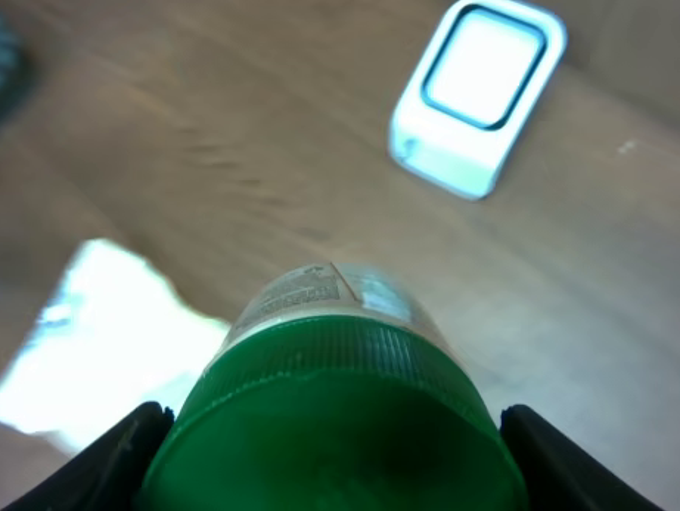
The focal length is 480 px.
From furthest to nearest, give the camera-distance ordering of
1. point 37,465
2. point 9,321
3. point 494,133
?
point 9,321 → point 37,465 → point 494,133

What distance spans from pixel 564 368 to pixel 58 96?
558mm

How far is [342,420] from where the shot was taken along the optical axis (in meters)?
0.068

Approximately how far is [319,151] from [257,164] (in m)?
0.059

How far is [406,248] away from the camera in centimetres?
39.2

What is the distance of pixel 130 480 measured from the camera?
0.232ft

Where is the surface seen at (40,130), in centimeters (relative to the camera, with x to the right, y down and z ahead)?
(-31.5, -13.1, 50.6)

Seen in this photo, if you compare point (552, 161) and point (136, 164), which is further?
point (136, 164)

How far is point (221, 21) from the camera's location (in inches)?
20.13

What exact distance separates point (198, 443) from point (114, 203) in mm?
442

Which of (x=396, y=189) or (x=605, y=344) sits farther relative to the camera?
(x=396, y=189)

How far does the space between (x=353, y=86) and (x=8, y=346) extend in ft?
1.287

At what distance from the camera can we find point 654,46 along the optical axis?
1.166ft

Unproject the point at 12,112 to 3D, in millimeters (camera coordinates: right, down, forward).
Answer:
(-349, -152, 513)

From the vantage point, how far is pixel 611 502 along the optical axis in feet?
0.201

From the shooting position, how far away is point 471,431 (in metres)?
0.069

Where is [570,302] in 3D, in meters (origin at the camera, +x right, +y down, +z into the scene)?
(0.173, 0.035, 0.355)

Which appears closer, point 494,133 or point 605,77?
point 494,133

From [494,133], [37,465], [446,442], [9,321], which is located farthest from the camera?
[9,321]

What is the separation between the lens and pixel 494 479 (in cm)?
7.1

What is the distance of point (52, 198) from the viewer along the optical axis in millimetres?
474

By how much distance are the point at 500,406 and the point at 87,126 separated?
1.553 ft

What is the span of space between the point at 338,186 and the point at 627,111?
0.253m
